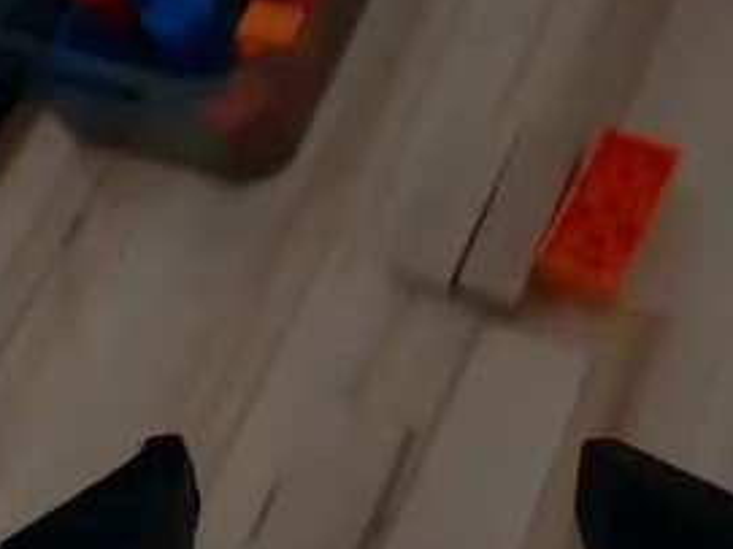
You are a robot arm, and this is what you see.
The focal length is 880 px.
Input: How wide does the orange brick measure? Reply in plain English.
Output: It measures about 3.4cm.
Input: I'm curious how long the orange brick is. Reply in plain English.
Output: I'd say 7.0cm.
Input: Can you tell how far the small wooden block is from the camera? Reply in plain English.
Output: The depth is 34.7cm.
